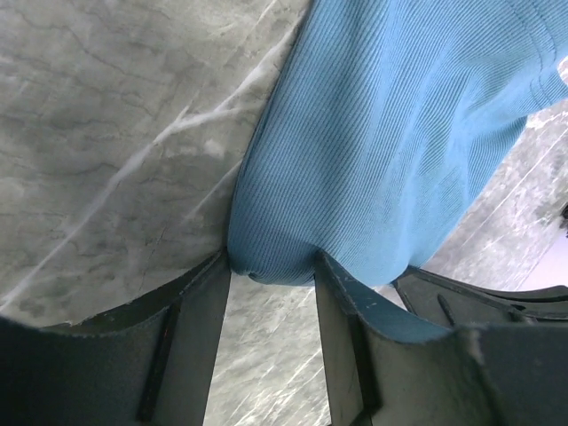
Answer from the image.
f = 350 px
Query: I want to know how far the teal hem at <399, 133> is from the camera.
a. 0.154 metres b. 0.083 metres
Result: a.
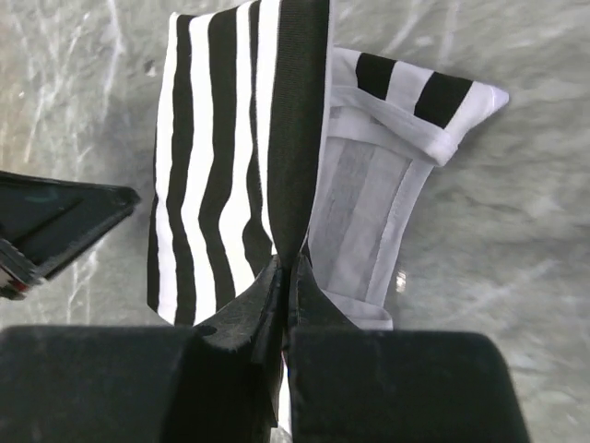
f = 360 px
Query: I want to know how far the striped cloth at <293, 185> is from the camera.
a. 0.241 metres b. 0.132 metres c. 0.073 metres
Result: b.
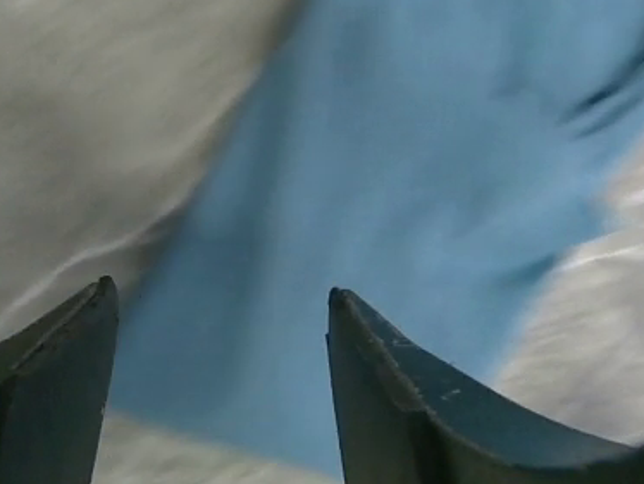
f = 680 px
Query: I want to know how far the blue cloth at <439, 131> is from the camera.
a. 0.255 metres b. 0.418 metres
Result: a.
